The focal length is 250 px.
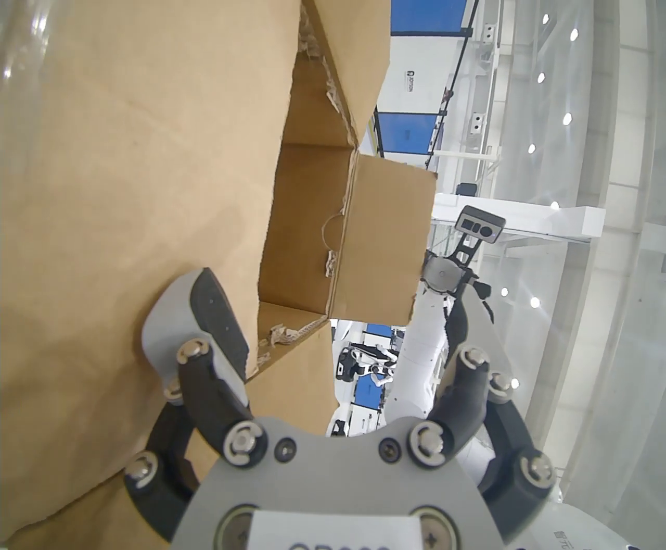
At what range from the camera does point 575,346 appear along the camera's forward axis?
3.93 m

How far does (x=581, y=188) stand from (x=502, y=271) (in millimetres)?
2344

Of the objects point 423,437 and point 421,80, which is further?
point 421,80

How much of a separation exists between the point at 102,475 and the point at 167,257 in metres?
0.07

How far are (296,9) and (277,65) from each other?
40 millimetres

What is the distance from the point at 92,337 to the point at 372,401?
630.0cm

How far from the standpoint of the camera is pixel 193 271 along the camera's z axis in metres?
0.10

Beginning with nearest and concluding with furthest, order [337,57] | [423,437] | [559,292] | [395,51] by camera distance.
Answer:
1. [423,437]
2. [337,57]
3. [395,51]
4. [559,292]

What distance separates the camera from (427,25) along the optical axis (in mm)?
2126

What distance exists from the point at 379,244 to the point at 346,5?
0.25 meters

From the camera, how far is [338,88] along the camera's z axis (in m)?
0.22

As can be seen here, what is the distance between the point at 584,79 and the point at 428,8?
152.37 inches

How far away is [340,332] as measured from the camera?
236.3 cm

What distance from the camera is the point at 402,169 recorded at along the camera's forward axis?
35.3 centimetres

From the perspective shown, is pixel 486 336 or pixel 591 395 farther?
pixel 591 395

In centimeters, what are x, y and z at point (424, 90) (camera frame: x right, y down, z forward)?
(102.7, -224.2, 293.8)

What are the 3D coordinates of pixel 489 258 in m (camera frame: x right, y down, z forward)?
(3.575, -0.404, 5.883)

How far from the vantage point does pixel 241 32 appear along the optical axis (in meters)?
0.10

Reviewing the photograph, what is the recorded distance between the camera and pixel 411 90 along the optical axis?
298.2cm

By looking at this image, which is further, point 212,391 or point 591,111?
point 591,111

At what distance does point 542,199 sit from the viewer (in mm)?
4586

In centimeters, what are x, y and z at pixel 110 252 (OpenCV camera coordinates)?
(-6.9, -0.7, 7.1)

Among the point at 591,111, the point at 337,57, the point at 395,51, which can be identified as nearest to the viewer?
the point at 337,57
